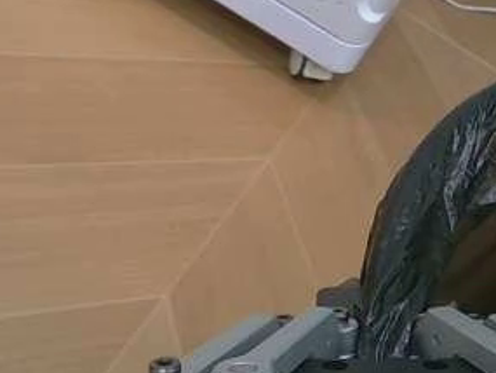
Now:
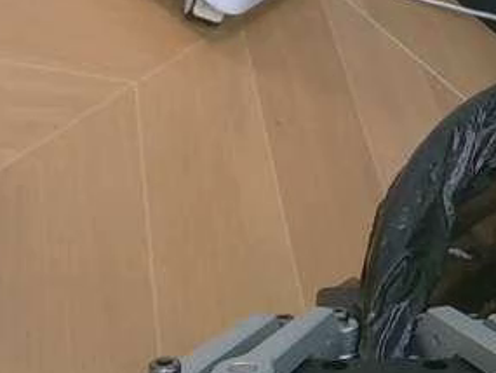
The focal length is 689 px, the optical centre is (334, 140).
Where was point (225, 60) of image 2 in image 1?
[339, 116]
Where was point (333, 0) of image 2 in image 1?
[415, 30]
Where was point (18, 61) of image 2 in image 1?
[163, 159]
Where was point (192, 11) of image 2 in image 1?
[301, 73]
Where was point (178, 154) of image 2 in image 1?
[326, 224]
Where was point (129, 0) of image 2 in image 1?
[240, 72]
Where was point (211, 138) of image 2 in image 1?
[350, 201]
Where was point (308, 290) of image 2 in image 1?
hidden
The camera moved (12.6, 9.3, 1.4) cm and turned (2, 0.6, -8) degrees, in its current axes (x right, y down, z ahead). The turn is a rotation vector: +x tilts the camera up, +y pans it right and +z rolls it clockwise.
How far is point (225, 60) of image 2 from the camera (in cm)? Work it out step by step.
Match in image 1: (339, 116)
Lens distortion: small
Without the rotation = (339, 116) rotated by (-2, -0.6, 8) degrees = (333, 140)
Shift in x = 333 - 225 = 108 px
Pixels from centre = 333 - 334 = -1 px
Depth = (focal length × move right - pixels from centre × move ahead) / shift = (689 × 12.6 - (-1) × 1.4) / 108 = (8681.4 - (-1.4)) / 108 = 8682.8 / 108 = 80.4 cm
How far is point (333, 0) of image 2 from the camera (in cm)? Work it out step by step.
Match in image 1: (415, 30)
Lens distortion: small
Without the rotation = (415, 30) rotated by (-2, -0.6, 8) degrees = (420, 66)
Shift in x = 420 - 333 = 87 px
Pixels from centre = 420 - 334 = 86 px
Depth = (focal length × move right - pixels from centre × move ahead) / shift = (689 × 12.6 - 86 × 1.4) / 87 = (8681.4 - 120.4) / 87 = 8561 / 87 = 98.4 cm
